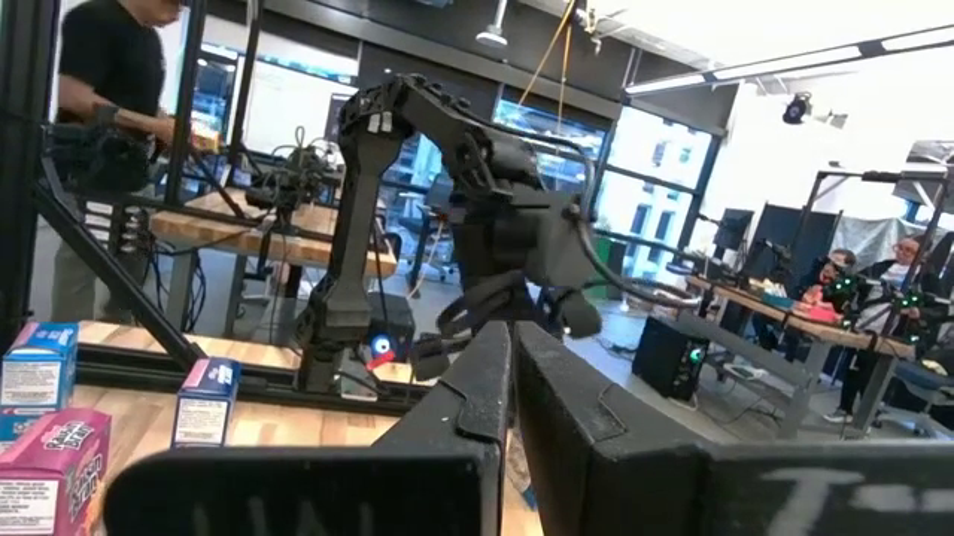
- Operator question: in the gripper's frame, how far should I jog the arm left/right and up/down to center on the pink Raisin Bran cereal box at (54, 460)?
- left by 27.7 cm and down by 16.8 cm
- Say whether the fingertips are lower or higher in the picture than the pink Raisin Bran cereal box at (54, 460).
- higher
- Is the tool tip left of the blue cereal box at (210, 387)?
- nope
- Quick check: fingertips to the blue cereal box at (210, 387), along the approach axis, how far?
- 27.2 cm
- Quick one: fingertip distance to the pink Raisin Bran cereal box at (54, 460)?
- 35.5 cm
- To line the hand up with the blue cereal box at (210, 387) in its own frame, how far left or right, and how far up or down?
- left by 24.9 cm and down by 20.1 cm
